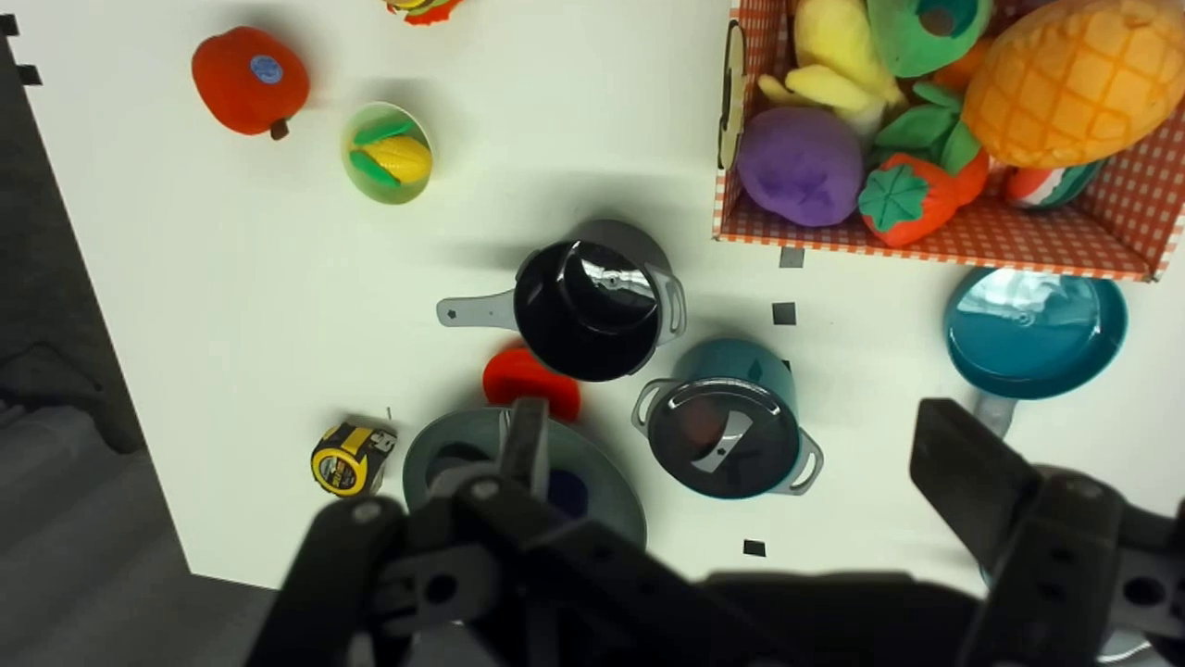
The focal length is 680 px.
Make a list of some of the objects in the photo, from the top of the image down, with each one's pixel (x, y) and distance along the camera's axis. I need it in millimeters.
- yellow plush banana: [836, 35]; 402 mm
- plush tomato: [250, 81]; 519 mm
- orange plush pineapple: [1071, 82]; 332 mm
- cup with toy corn: [386, 154]; 523 mm
- purple plush toy: [804, 166]; 399 mm
- plush tomato: [904, 200]; 395 mm
- red checkered box: [1128, 224]; 411 mm
- teal frying pan: [1015, 335]; 511 mm
- teal pot with lid: [725, 425]; 505 mm
- yellow tape measure: [349, 459]; 678 mm

